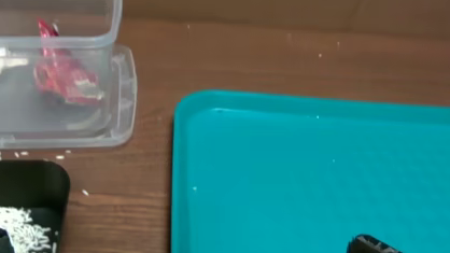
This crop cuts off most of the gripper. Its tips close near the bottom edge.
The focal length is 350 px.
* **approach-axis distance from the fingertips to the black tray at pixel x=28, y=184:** 132 millimetres
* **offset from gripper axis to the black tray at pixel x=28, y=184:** left: 109 millimetres, down: 74 millimetres
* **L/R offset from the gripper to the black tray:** left: 109 millimetres
